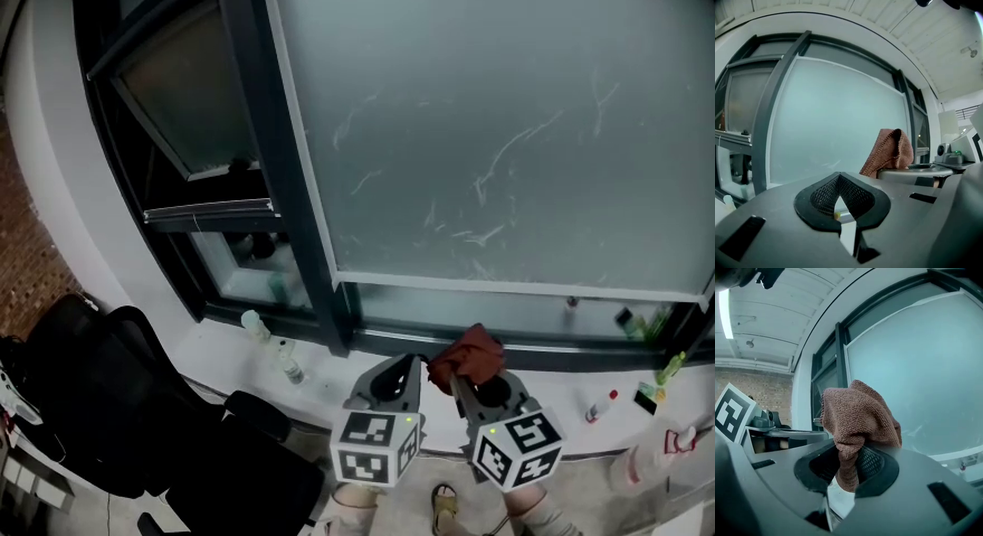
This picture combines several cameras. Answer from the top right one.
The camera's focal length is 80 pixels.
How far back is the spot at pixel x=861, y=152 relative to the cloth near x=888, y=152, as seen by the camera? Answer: Approximately 61.0 cm
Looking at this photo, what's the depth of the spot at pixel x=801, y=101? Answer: Approximately 53.1 cm
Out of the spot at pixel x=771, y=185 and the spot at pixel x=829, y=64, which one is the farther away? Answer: The spot at pixel x=829, y=64
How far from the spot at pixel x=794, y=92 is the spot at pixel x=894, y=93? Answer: Approximately 132.6 cm
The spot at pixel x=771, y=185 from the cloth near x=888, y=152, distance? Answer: Approximately 76.2 cm
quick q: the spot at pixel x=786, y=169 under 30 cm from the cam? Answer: No
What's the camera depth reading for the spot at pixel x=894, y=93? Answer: Approximately 109.1 cm
